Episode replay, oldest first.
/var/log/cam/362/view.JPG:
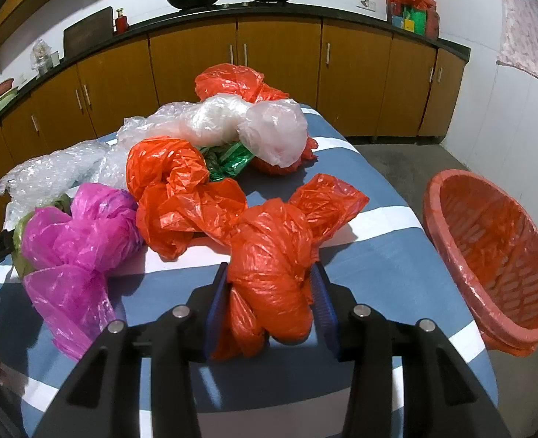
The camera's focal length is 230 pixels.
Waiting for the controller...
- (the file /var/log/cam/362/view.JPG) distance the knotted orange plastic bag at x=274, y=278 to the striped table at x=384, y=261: 11 cm
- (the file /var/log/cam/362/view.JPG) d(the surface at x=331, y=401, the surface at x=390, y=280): 9 cm
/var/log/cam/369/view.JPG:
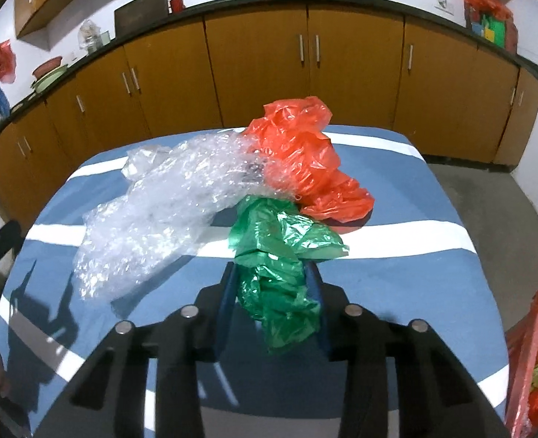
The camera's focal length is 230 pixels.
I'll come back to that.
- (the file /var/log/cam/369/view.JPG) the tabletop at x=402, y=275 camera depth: 13 cm
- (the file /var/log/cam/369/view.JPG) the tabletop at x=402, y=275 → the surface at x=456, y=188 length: 111 cm
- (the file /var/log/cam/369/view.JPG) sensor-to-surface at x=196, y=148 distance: 14 cm
